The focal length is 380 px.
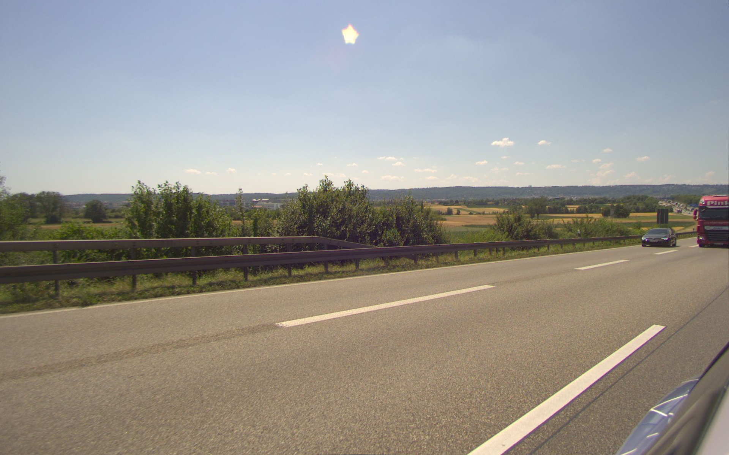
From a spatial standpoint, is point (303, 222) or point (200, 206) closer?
point (200, 206)

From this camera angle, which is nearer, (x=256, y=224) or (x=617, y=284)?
(x=617, y=284)

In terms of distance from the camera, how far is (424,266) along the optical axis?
45.0 feet

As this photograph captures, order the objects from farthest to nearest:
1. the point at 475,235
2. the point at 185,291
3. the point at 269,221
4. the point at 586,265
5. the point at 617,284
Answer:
the point at 475,235, the point at 269,221, the point at 586,265, the point at 617,284, the point at 185,291

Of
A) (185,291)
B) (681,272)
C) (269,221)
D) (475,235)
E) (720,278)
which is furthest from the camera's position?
(475,235)

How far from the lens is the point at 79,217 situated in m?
11.1

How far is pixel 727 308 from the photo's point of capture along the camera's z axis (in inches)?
271

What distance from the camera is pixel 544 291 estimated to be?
8658 millimetres

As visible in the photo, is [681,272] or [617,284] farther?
[681,272]

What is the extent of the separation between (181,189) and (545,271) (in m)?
12.1

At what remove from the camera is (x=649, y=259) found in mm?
16700

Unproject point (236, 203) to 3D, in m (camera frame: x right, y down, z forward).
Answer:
(-4.92, -0.78, 15.07)

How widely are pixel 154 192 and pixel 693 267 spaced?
19298 mm

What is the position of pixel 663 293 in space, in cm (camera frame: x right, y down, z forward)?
(661, 148, 819)

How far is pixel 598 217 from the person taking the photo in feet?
130

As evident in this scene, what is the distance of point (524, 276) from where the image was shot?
36.8ft

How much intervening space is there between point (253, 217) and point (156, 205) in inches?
126

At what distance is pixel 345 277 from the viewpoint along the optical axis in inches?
425

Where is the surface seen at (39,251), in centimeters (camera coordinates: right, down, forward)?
(-680, 59, 801)

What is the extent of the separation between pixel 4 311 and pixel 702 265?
804 inches

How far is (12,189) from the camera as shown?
9.87 meters

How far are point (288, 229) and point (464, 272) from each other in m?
6.58

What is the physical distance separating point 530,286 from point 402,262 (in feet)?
17.2
